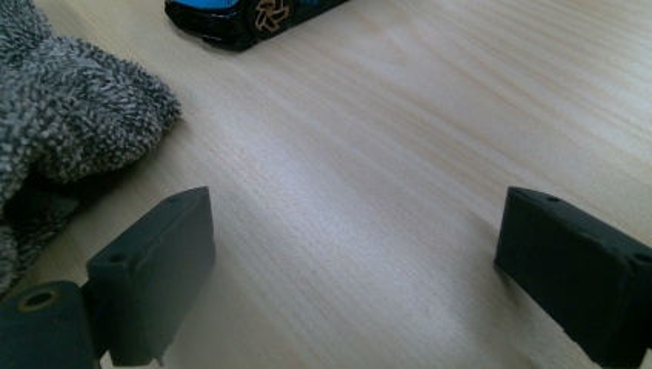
camera range to pixel (166, 74): 0.138m
straight-line distance pixel (425, 36) to the cloth at (62, 129): 0.137m
which nearer pixel (199, 111) or pixel (525, 286): Pixel (525, 286)
